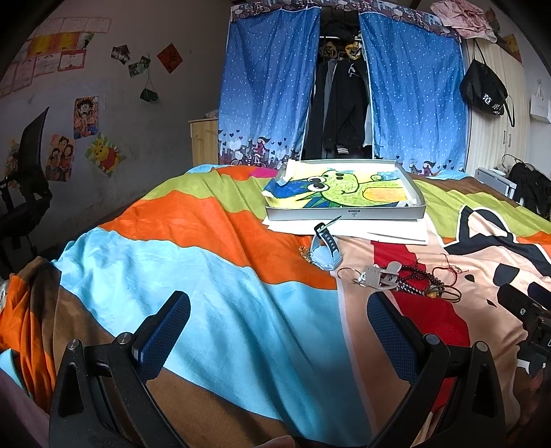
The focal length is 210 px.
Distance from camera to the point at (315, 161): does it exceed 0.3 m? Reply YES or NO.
YES
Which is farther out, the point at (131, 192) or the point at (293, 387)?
the point at (131, 192)
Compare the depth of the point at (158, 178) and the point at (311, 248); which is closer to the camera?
the point at (311, 248)
